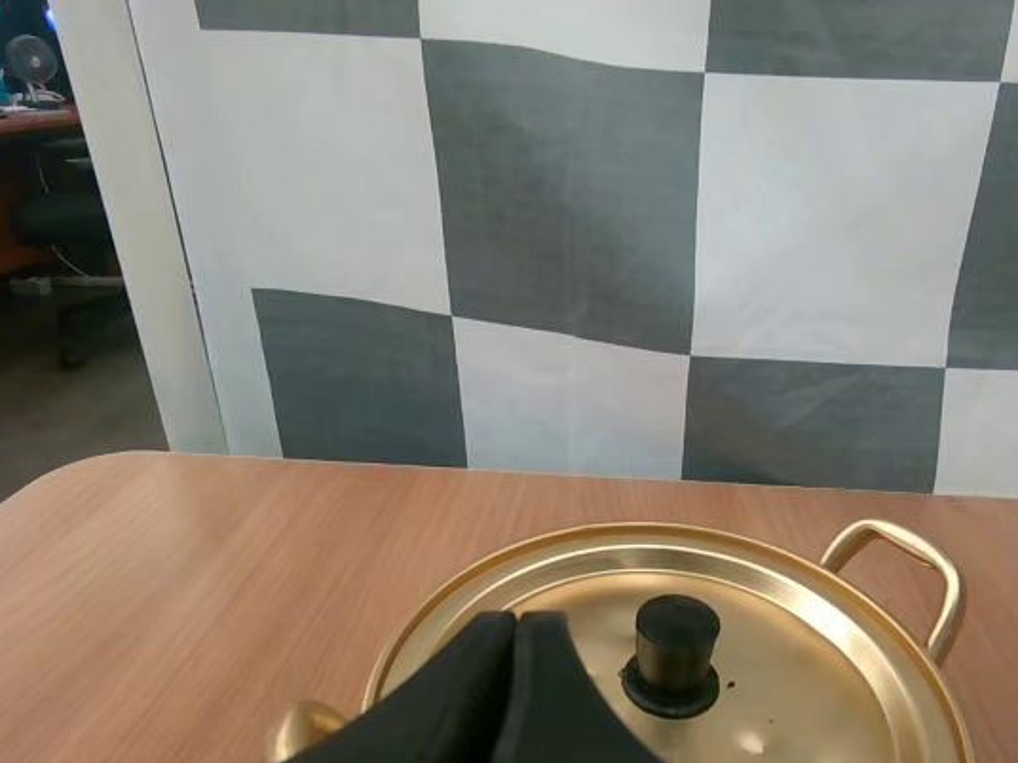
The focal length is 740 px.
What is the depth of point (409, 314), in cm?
47.8
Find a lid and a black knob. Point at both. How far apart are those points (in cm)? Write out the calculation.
Lid: at (817, 720), depth: about 21.6 cm
Black knob: at (669, 678), depth: about 21.8 cm
Gap in the image plane: about 4.5 cm
Depth gap = 21.8 - 21.6 = 0.2 cm
Distance = sqrt(gap in the image plane^2 + depth gap^2) = sqrt(4.5^2 + 0.2^2) = 4.5 cm
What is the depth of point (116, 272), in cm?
280.7
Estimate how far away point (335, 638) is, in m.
0.334
